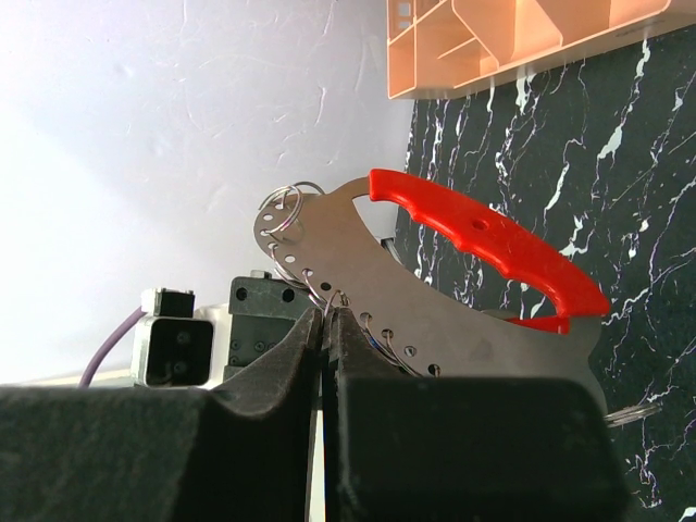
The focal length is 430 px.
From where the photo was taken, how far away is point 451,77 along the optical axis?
1.503 feet

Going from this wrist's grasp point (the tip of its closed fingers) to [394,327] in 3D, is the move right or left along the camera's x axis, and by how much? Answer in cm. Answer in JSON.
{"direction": "right", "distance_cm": 2.7}

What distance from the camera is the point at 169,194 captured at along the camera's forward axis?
0.673 meters

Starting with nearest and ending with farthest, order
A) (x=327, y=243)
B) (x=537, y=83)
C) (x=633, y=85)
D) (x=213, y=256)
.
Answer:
(x=327, y=243), (x=633, y=85), (x=537, y=83), (x=213, y=256)

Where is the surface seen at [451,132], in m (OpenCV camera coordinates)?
(0.135, -0.175, 0.561)

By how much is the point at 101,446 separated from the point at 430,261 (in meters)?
0.650

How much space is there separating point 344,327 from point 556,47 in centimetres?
31.1

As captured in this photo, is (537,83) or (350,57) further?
(350,57)

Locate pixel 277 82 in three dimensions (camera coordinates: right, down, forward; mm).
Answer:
(-105, -272, 633)

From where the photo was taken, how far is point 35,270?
2.206 feet

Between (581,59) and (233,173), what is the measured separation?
1.687 ft

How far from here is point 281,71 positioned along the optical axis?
0.626 metres

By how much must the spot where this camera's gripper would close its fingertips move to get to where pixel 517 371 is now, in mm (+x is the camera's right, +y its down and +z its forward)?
(74, 25, 17)

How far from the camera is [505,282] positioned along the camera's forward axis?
0.477 metres

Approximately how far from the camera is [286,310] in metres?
0.242

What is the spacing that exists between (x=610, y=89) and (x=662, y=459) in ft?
0.905

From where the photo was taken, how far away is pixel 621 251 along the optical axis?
32.6 centimetres

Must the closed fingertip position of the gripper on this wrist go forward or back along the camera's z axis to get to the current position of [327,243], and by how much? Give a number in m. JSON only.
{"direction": "forward", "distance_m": 0.034}

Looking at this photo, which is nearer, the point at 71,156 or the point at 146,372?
the point at 146,372

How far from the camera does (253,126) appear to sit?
0.661m

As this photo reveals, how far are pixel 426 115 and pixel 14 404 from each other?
0.654 metres

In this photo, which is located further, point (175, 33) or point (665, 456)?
point (175, 33)

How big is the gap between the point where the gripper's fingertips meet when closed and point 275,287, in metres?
0.101

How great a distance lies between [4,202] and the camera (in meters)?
0.606

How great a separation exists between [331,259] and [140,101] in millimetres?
553

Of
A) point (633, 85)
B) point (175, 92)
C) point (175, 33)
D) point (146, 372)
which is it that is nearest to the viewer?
point (146, 372)

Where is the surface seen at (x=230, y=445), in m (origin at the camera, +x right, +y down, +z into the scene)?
(-0.013, 0.020, 0.046)
